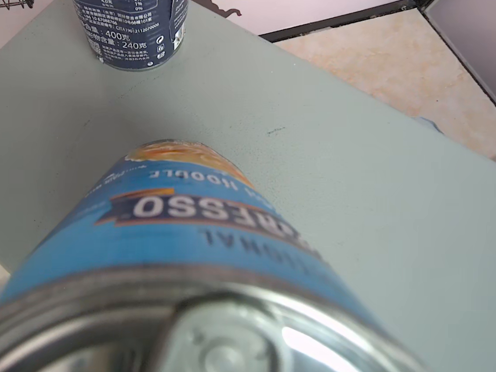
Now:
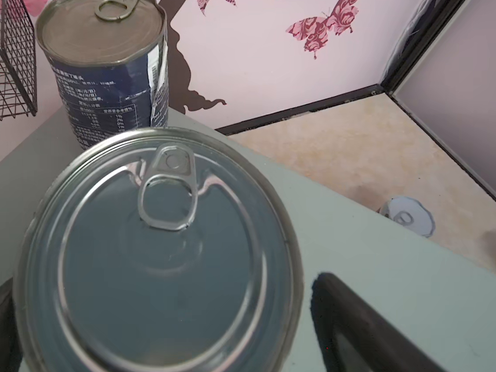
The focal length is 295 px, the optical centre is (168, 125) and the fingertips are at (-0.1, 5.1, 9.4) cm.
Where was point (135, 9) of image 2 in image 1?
out of view
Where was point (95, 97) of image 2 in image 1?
out of view
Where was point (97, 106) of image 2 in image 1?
out of view
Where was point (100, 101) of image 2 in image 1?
out of view
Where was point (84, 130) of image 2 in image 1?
[92, 11]
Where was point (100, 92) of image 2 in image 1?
out of view
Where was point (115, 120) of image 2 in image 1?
out of view
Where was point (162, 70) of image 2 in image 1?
out of view
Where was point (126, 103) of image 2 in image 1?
out of view
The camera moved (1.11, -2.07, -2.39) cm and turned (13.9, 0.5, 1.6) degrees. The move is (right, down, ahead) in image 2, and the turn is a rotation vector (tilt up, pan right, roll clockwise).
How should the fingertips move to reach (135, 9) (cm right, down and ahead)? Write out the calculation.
Match in image 1: out of view, so can't triangulate
Depth ≈ 17.8 cm
Right of the camera ≈ -2.0 cm
Down from the camera ≈ -6.5 cm
Offset = (right, down, depth) - fingertips = (-2.0, -6.5, 17.8) - (-0.1, 5.1, 9.4) = (-1.9, -11.6, 8.4) cm
Would closing now pinch that exact spot? no
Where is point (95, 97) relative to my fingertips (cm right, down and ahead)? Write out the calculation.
Match in image 1: out of view, so can't triangulate
Depth ≈ 16.6 cm
Right of the camera ≈ -4.1 cm
Down from the camera ≈ -1.4 cm
Offset = (right, down, depth) - fingertips = (-4.1, -1.4, 16.6) - (-0.1, 5.1, 9.4) = (-4.0, -6.5, 7.2) cm
Would closing now pinch that exact spot? no
